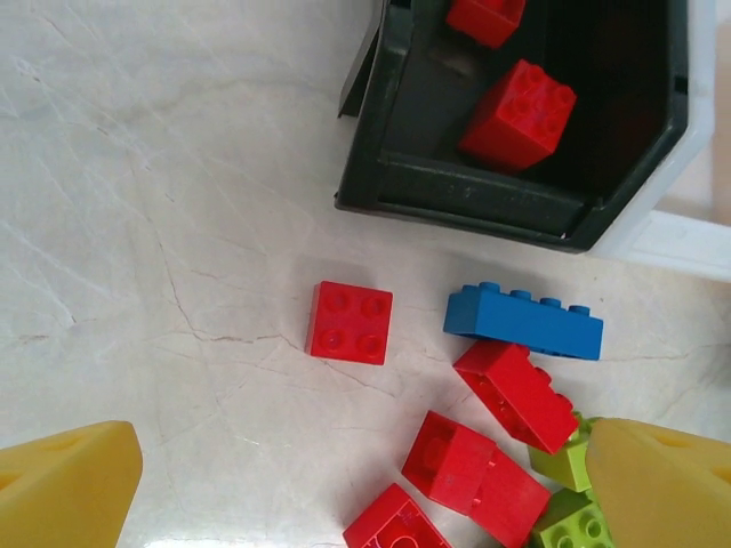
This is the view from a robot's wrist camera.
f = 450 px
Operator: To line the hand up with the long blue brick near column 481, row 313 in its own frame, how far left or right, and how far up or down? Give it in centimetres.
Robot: Right by 5.1 cm, down by 2.5 cm
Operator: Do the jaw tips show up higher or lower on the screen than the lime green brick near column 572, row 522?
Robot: Higher
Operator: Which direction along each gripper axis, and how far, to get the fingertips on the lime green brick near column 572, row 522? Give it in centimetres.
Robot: Right by 9.6 cm, down by 11.6 cm, forward by 6.3 cm
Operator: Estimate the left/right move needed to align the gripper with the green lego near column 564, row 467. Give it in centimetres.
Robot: Right by 9.0 cm
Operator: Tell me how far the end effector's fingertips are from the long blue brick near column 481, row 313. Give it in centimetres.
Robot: 11.0 cm
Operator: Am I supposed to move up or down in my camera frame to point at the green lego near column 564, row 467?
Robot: Down
